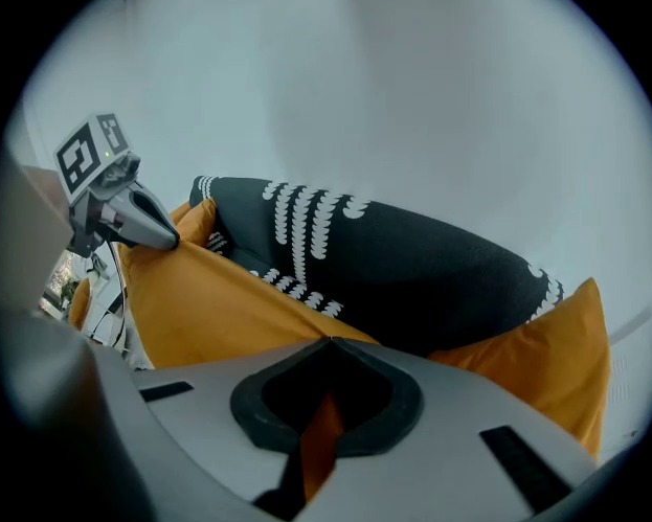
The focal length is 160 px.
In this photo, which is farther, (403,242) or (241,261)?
(241,261)

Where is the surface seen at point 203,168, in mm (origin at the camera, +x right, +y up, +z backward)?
(-661, 494, -659)

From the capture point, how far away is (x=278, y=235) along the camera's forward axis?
0.468m

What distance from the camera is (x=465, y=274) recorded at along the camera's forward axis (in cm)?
23.7

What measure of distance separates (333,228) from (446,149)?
0.866ft

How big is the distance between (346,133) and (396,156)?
10.5 centimetres

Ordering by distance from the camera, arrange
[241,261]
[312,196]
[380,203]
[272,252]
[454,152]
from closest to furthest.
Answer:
[454,152]
[380,203]
[312,196]
[272,252]
[241,261]

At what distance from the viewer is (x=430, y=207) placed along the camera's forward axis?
0.263m

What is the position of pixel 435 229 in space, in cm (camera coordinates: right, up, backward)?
(20.7, 6.0, -25.9)

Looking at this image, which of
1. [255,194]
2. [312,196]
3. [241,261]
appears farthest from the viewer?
[241,261]

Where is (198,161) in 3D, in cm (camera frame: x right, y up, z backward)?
(-69.7, 53.9, -64.2)

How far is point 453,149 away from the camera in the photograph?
0.577 feet

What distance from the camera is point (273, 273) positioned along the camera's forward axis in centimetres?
58.8

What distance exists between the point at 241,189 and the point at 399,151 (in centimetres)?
51.0

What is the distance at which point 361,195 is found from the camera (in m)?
0.333

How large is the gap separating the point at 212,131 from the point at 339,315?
32.45 inches

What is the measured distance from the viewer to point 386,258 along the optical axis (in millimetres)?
312

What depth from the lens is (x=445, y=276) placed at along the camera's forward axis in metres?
0.258

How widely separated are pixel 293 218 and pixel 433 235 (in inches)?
12.90

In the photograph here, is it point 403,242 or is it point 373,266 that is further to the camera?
point 373,266

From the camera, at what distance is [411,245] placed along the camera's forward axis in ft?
0.911

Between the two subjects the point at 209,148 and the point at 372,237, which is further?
the point at 209,148

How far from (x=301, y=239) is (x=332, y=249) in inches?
3.74
